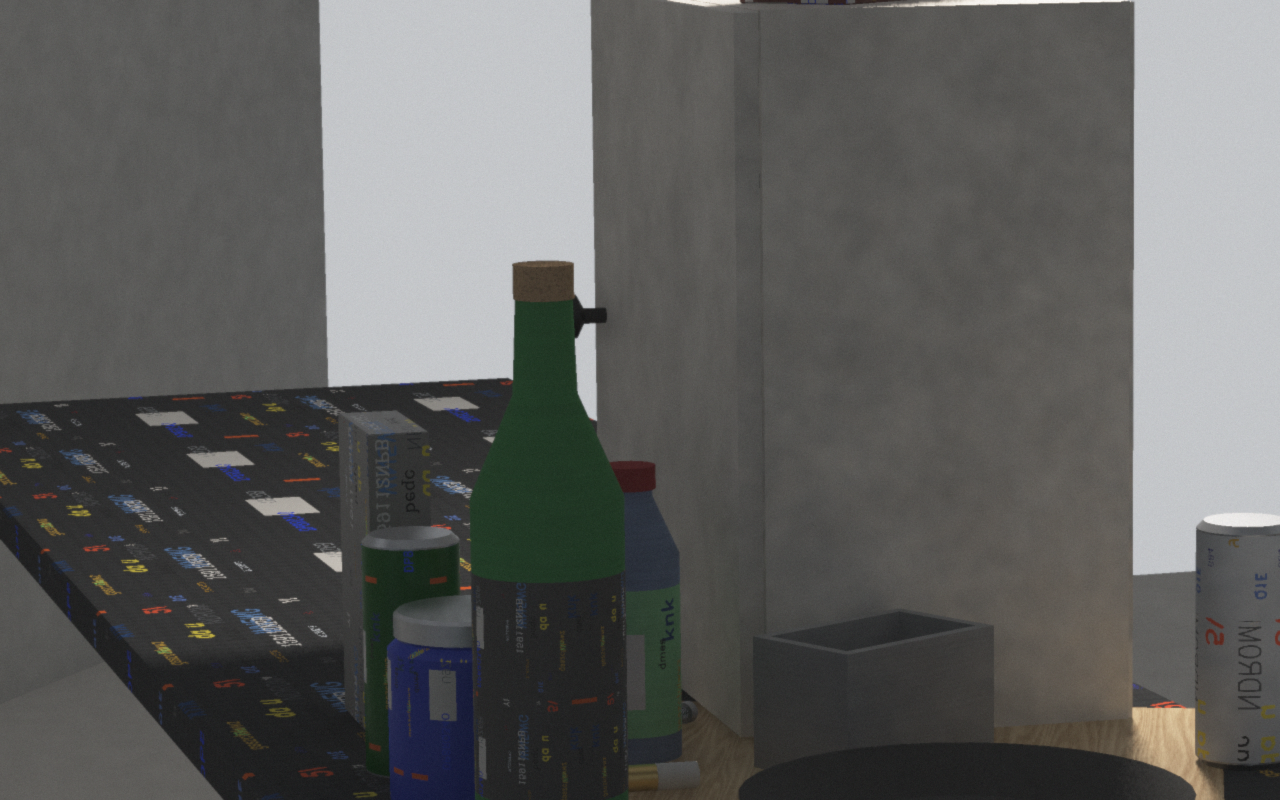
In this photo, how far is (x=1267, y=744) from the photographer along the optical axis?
225.8 cm

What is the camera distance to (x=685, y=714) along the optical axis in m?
2.395

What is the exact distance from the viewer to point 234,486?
10.786 ft

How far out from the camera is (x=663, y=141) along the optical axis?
2.467 metres

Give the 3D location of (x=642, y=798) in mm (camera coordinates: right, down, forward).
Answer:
(1, 211, 2218)

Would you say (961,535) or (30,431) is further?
(30,431)

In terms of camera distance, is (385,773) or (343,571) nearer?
(385,773)

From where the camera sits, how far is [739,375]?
7.617ft

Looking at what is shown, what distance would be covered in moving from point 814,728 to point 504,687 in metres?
0.271

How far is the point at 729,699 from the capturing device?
2.371 meters

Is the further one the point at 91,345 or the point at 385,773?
the point at 91,345

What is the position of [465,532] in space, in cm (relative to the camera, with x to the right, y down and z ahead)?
(-12.8, 9.7, 306.0)

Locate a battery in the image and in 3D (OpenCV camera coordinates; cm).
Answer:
[663, 776], at (1.3, 20.1, 223.0)

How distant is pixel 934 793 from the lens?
2.199 metres

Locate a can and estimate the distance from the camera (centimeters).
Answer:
(1238, 641), 225.0 centimeters

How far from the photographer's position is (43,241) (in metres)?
6.401

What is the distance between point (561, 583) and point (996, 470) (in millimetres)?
418

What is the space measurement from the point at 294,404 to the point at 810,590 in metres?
1.466

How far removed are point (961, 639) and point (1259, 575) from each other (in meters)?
0.166
